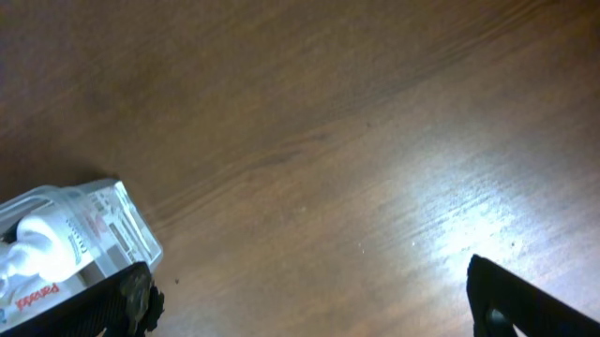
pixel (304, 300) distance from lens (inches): 14.5
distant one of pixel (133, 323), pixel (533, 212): pixel (533, 212)
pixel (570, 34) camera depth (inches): 12.2
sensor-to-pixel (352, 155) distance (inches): 13.2
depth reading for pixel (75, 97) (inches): 12.7
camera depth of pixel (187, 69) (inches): 12.5
